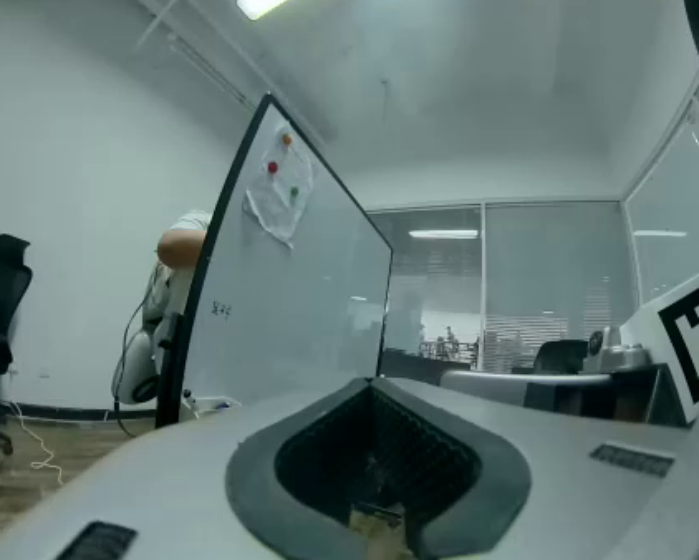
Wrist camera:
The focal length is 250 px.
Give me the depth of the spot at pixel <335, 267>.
89.8 centimeters

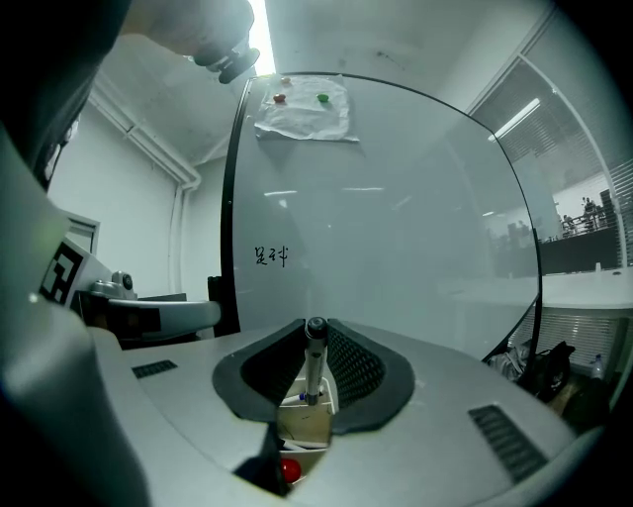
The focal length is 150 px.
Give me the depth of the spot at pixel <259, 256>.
21.0 centimeters

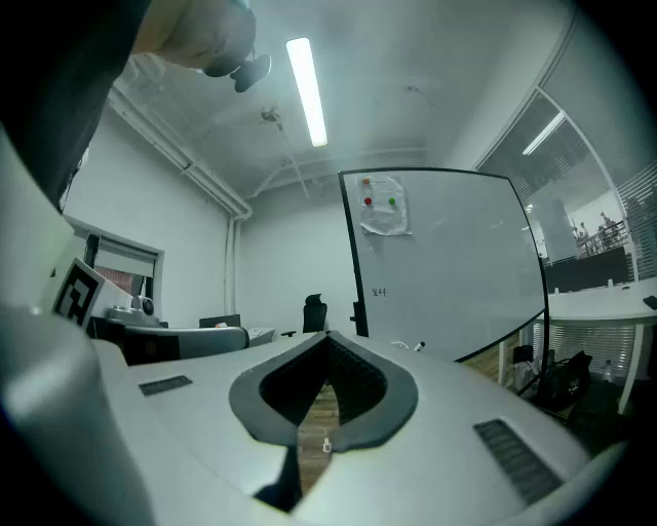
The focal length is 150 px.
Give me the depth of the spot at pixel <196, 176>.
151.8 centimeters

